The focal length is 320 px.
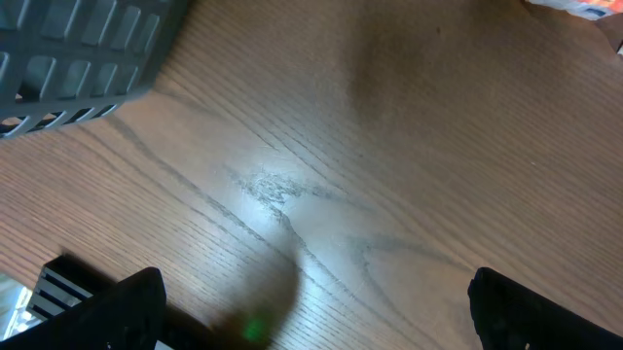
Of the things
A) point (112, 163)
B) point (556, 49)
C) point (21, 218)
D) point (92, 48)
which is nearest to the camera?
point (92, 48)

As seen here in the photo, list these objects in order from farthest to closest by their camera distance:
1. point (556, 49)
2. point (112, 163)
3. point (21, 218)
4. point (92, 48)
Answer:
point (21, 218), point (112, 163), point (556, 49), point (92, 48)

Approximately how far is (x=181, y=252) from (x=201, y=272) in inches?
1.04

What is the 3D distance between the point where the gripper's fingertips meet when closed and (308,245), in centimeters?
18.3

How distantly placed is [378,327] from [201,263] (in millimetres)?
172

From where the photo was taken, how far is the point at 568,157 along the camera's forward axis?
235 millimetres

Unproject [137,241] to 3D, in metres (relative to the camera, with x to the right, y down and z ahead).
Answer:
(-0.166, 0.062, 0.296)

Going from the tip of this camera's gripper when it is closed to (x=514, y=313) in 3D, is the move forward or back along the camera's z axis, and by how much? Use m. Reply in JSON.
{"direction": "back", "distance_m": 0.021}

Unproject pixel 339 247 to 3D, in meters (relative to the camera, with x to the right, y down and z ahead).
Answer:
(0.022, 0.062, 0.273)

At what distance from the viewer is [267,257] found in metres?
0.283

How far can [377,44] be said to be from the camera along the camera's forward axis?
0.763 ft

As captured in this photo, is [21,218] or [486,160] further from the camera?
[21,218]

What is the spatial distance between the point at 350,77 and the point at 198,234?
191mm

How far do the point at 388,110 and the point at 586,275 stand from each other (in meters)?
0.210

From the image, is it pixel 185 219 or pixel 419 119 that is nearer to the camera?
pixel 419 119

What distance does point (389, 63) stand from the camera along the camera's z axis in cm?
23.5

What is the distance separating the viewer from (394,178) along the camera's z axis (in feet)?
0.833

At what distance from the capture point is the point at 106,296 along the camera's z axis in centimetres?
7.3

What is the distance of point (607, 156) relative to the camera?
0.232 m

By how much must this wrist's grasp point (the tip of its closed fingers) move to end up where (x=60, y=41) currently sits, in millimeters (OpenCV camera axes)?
(-115, -95, 48)

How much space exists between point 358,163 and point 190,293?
203 millimetres

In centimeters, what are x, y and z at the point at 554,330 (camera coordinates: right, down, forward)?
(4.8, 3.1, 6.3)

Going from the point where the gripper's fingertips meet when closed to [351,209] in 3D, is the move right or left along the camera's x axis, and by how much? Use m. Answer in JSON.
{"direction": "right", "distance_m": 0.033}

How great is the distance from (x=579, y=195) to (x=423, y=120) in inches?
5.28

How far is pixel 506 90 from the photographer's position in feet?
0.755

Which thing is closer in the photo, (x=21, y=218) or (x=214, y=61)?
(x=214, y=61)

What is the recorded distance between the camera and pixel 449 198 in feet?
0.829
